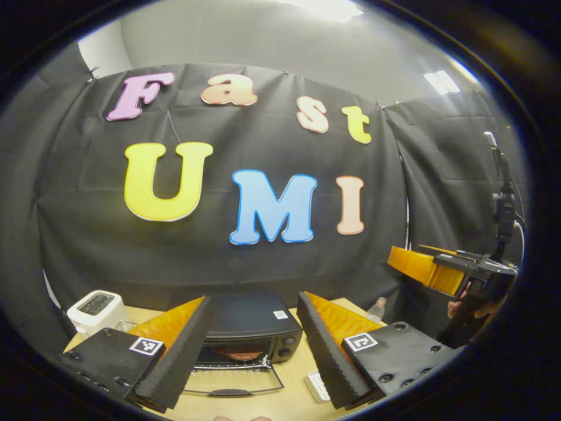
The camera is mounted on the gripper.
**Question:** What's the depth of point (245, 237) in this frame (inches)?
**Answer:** Point (245, 237) sits 27.2 inches from the camera.

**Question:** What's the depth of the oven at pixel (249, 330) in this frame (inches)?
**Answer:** The oven at pixel (249, 330) sits 14.0 inches from the camera.

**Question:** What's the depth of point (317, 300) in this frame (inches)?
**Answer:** Point (317, 300) sits 5.1 inches from the camera.

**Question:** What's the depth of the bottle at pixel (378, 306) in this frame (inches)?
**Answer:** The bottle at pixel (378, 306) sits 17.7 inches from the camera.

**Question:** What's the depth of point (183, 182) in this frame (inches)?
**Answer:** Point (183, 182) sits 23.7 inches from the camera.

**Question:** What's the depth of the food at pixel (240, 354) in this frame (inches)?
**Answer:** The food at pixel (240, 354) sits 13.2 inches from the camera.

